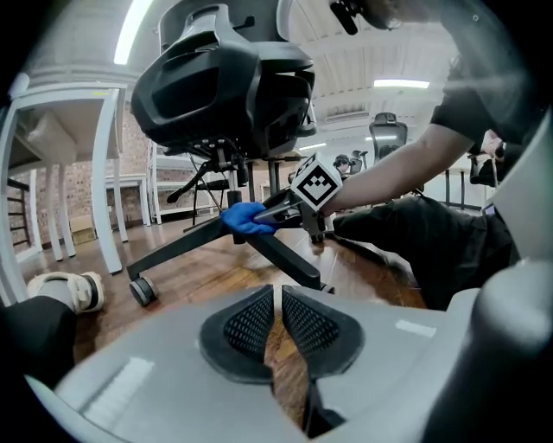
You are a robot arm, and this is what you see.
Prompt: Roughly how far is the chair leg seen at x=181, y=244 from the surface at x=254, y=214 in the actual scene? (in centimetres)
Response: 20 centimetres

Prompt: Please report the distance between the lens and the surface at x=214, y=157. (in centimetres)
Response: 32 centimetres

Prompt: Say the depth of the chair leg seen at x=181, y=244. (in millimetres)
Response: 286 millimetres

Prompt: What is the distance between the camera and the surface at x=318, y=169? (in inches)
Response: 7 inches

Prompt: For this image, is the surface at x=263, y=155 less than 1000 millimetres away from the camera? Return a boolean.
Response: True

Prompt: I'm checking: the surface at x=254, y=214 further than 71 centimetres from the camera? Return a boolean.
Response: False

